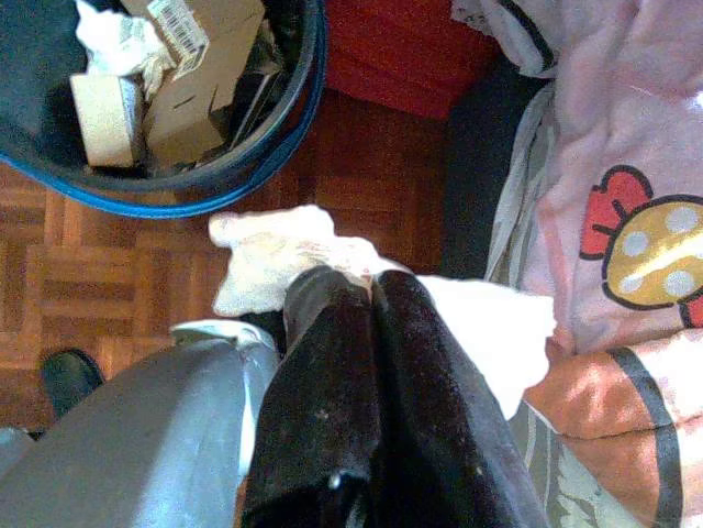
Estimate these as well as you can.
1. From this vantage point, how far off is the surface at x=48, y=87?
about 0.440 metres
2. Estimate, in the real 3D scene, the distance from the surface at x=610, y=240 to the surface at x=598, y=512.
about 0.189 metres
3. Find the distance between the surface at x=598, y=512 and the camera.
about 0.301 metres
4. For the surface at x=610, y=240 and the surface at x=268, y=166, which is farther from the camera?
the surface at x=268, y=166
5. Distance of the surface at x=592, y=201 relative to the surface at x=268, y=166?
about 0.317 metres
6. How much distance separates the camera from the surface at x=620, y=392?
about 0.248 metres
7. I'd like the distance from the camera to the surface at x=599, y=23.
about 0.276 metres
